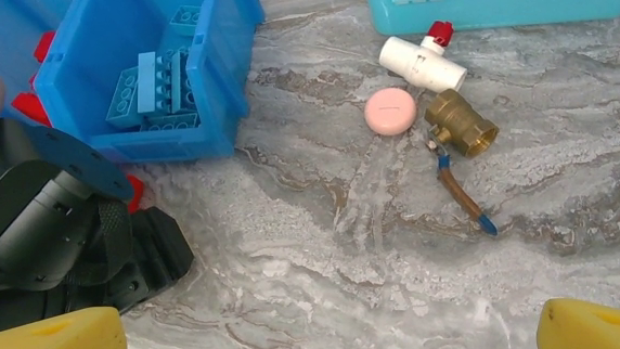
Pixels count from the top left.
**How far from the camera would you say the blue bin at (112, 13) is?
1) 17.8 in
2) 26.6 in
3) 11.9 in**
1

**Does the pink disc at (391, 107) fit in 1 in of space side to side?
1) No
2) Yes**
1

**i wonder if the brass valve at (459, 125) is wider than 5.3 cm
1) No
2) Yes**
1

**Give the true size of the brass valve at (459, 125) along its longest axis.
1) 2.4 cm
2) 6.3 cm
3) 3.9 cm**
2

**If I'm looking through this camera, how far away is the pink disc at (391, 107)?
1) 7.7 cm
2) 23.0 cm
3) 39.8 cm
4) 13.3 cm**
3

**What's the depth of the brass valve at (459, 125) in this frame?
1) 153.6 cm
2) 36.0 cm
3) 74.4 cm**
2

